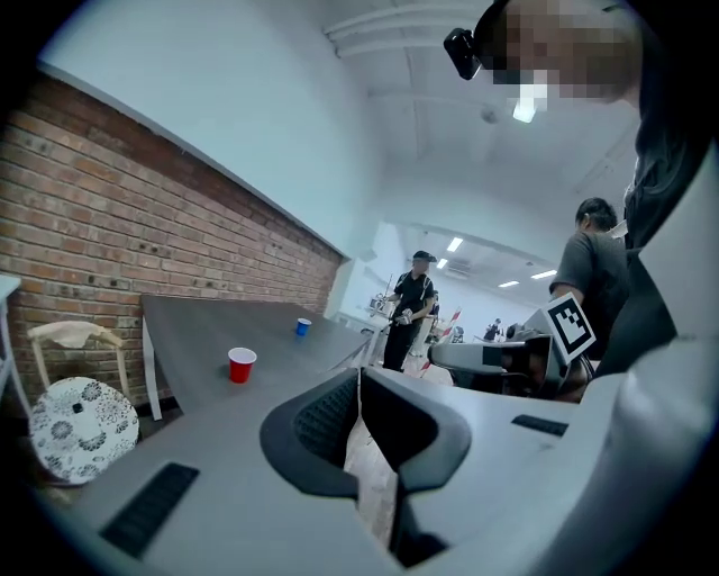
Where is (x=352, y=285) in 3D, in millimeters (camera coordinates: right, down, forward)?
(-110, -5, 2398)

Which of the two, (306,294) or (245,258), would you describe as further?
(306,294)

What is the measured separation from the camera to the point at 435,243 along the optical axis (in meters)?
4.864

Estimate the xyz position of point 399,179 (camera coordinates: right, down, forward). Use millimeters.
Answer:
(594, -1601, 2284)

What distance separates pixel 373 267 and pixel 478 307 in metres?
4.741

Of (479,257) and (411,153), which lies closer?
(411,153)

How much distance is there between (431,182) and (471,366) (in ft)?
8.750

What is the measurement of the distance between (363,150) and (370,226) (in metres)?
0.974

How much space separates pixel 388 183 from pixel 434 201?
0.757m

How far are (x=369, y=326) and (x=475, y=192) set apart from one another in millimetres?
2304

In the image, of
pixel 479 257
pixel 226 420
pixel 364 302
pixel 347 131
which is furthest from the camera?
pixel 479 257

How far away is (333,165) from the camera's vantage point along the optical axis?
1.325 meters

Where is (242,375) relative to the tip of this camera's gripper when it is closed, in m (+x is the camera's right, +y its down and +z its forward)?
(-0.336, 0.196, 0.275)

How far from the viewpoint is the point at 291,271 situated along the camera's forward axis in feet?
4.921

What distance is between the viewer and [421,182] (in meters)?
2.161

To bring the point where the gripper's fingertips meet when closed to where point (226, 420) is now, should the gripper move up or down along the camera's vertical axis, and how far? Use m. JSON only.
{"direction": "down", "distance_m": 0.242}

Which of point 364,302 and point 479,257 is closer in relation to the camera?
point 364,302

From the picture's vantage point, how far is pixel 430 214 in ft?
6.794

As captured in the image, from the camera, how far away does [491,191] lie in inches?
71.37

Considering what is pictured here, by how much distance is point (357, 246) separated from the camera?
2278 millimetres

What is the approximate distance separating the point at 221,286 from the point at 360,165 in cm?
183.3

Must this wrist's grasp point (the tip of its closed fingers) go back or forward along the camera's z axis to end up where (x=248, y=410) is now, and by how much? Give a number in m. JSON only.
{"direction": "forward", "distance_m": 0.205}

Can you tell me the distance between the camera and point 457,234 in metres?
2.008

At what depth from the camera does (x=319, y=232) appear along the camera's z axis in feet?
4.854

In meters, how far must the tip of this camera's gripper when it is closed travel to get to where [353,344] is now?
1.025

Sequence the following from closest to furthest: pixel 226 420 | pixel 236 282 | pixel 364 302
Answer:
pixel 226 420, pixel 236 282, pixel 364 302

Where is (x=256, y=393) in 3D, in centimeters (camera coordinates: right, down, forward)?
(-28.6, 29.9, 38.2)
